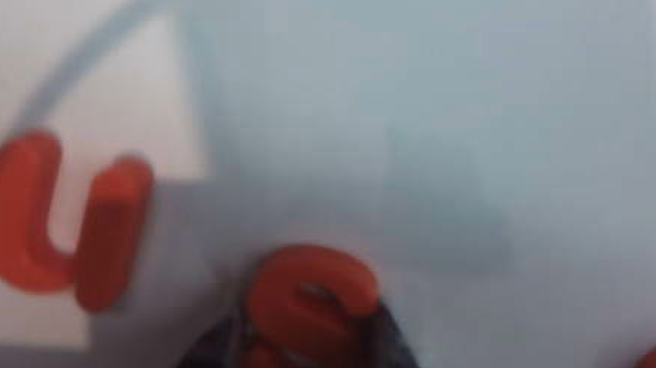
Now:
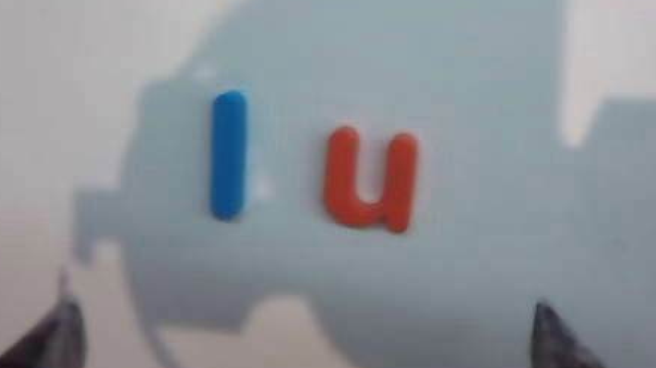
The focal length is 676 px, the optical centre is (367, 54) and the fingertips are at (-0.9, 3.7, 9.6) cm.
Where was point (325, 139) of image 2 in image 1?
out of view
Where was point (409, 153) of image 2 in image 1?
[131, 190]
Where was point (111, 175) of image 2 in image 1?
out of view
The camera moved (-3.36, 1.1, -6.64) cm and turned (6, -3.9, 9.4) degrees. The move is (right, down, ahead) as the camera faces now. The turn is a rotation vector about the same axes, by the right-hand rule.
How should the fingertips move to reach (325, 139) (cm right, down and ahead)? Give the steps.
In image 1: out of view, so can't triangulate
Depth by eye: about 16.9 cm
Right of the camera = (x - centre x) * depth / focal length = (325 - 367) * 16.9 / 676 = -1.0 cm
Down from the camera = (y - centre y) * depth / focal length = (139 - 54) * 16.9 / 676 = 2.1 cm
From the fingertips = (right, down, depth) - fingertips = (-1.0, 2.1, 16.9) - (-0.9, 3.7, 9.6) = (-0.1, -1.6, 7.3) cm
Is that point where the fingertips would close? no
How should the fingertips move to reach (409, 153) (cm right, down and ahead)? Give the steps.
In image 1: (131, 190)
Lens distortion: small
With the camera's turn undone = (131, 190) rotated by (-6, 3.9, -9.4) degrees = (206, 295)
Shift in x = 206 - 409 = -203 px
Pixels from centre = 206 - 367 = -161 px
Depth = (focal length * move right - pixels from centre * move ahead) / shift = (676 * (-3.36) - (-161) * (-6.64)) / (-203) = (-2271.36 - 1069.04) / (-203) = -3340.4 / (-203) = 16.5 cm
Right of the camera = (x - centre x) * depth / focal length = (409 - 367) * 16.5 / 676 = 1.0 cm
Down from the camera = (y - centre y) * depth / focal length = (153 - 54) * 16.5 / 676 = 2.4 cm
From the fingertips = (right, down, depth) - fingertips = (1.0, 2.4, 16.5) - (-0.9, 3.7, 9.6) = (1.9, -1.3, 6.9) cm
Is that point where the fingertips would close? no
